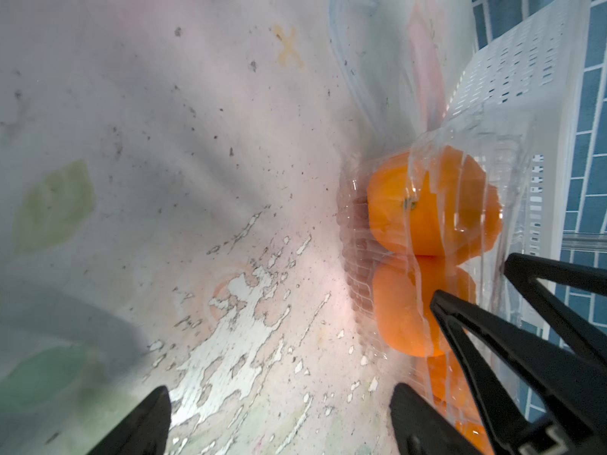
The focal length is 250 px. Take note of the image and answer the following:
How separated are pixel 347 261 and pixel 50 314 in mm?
174

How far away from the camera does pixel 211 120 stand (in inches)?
4.70

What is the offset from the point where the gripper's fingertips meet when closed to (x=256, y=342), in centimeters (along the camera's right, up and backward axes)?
(-1.9, -0.7, -5.2)

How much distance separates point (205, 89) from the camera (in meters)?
0.117

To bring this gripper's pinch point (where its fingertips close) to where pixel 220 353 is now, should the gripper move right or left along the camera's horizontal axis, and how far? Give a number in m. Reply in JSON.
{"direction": "left", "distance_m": 0.035}

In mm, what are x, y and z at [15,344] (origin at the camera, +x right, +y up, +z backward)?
(-93, -35, -72)

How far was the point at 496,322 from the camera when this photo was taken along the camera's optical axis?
13.6 cm

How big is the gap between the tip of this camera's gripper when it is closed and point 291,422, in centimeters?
10.3

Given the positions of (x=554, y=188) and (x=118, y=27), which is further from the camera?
(x=554, y=188)

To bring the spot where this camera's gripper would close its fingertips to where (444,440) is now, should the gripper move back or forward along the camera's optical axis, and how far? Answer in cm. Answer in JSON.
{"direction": "back", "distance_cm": 2.6}

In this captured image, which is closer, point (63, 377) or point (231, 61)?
point (63, 377)

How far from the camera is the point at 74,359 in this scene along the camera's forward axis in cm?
8.3

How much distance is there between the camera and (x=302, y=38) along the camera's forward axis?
0.523 ft

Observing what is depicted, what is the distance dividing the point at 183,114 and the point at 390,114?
0.623ft

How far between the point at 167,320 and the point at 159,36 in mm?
111

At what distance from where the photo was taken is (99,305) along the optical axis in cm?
8.8

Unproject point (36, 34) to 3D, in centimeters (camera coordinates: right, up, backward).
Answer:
(-8.4, 5.7, -7.6)

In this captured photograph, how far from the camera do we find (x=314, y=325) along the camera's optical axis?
17.9cm

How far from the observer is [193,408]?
0.380 ft

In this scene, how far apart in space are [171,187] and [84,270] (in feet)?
0.143

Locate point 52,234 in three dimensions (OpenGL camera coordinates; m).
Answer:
(-0.085, -0.002, -0.079)

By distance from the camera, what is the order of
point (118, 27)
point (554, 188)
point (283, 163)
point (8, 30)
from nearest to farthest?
point (8, 30) → point (118, 27) → point (283, 163) → point (554, 188)

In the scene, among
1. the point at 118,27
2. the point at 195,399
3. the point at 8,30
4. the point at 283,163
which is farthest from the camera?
the point at 283,163

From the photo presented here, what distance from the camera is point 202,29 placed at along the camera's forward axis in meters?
0.115

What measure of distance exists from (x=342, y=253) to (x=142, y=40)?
16.1 cm

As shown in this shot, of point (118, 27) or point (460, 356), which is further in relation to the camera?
point (460, 356)

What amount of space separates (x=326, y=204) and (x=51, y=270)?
0.483ft
